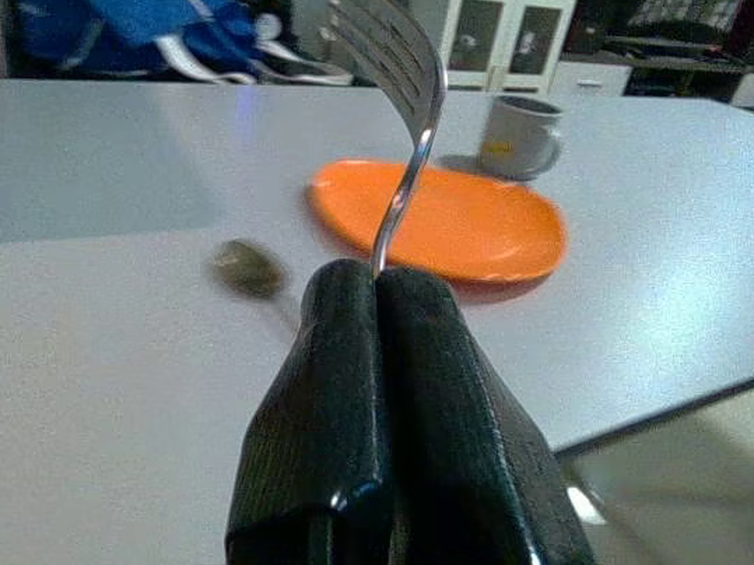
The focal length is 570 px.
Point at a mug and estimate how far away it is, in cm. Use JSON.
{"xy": [522, 137], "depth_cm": 61.9}
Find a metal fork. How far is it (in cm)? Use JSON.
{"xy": [375, 30], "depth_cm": 13.4}
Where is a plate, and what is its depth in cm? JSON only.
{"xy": [518, 231], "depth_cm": 50.3}
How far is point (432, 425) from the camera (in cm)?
6.2
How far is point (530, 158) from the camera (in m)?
0.632
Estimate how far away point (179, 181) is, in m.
0.518
